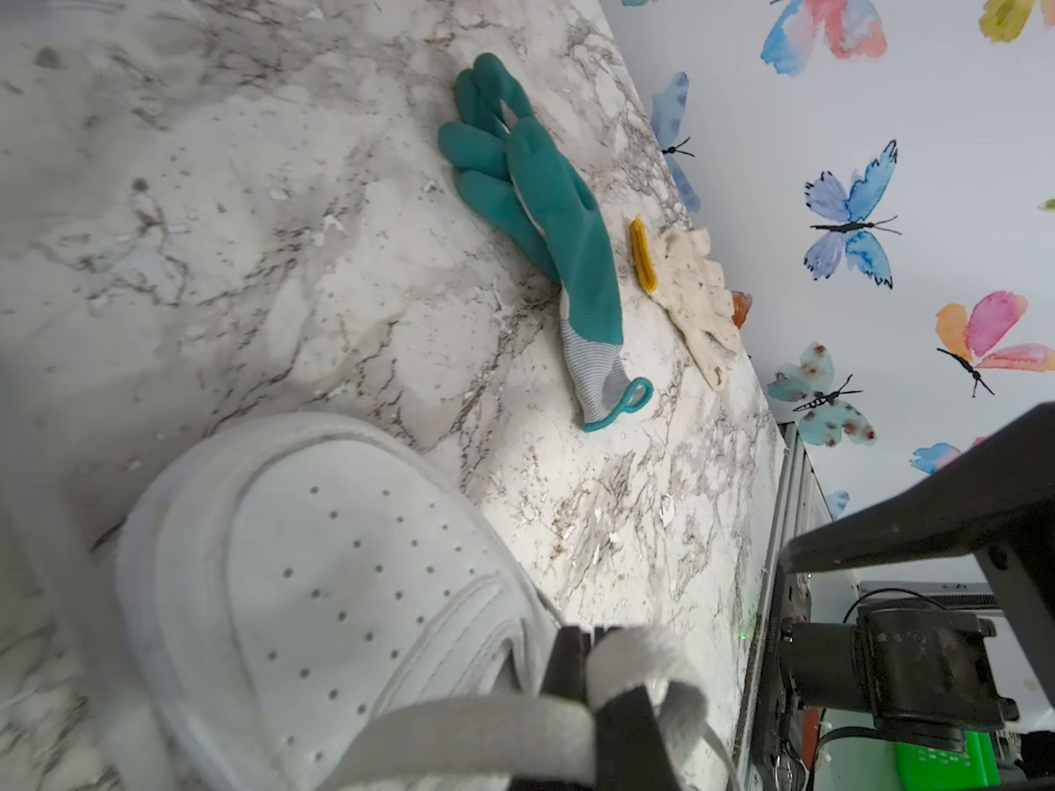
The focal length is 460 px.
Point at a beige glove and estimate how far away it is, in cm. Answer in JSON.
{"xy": [692, 294], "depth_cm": 45.3}
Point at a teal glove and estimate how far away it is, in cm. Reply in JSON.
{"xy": [518, 181], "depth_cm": 24.7}
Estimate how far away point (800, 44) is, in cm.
46.8
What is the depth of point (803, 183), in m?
0.521
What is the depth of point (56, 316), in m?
0.124
